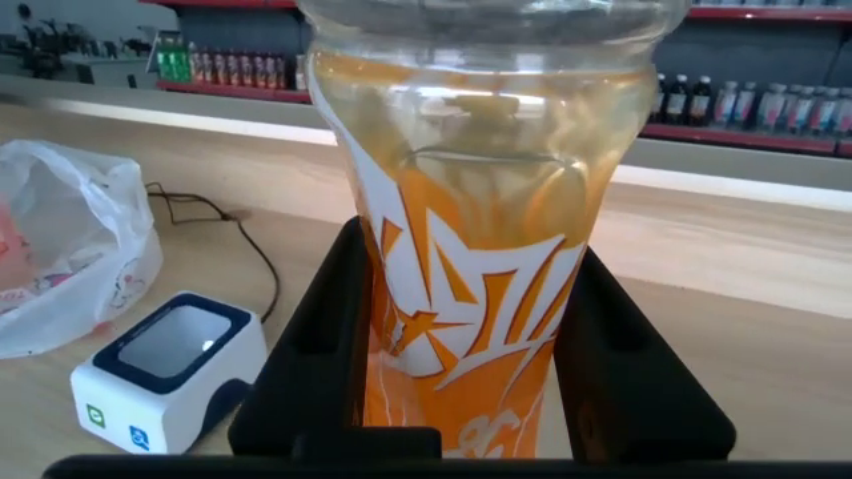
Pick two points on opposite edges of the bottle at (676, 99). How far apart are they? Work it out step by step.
Real size ≈ 18.9 cm
Endpoints: (674, 124), (680, 75)
Size in pixels = √((680 - 674)² + (124 - 75)²) = 49 px
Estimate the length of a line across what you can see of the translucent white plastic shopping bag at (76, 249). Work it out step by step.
Real size ≈ 16.0 cm
Endpoints: (28, 249), (160, 249)
Size in pixels = 160 - 28 = 132 px
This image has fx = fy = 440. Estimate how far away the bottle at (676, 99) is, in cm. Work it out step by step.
Depth = focal length × real size / size in pixels = 440 × 18.9 / 49 = 169.7 cm
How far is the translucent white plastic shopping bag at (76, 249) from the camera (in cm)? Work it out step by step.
Depth = focal length × real size / size in pixels = 440 × 16.0 / 132 = 53.3 cm
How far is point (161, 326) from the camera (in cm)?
36.3
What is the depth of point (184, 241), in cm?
62.7
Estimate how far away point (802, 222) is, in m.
0.468
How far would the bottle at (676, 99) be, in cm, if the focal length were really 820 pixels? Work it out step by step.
Depth = focal length × real size / size in pixels = 820 × 18.9 / 49 = 316.3 cm
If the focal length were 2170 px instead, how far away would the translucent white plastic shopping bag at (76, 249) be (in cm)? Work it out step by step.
Depth = focal length × real size / size in pixels = 2170 × 16.0 / 132 = 263.0 cm
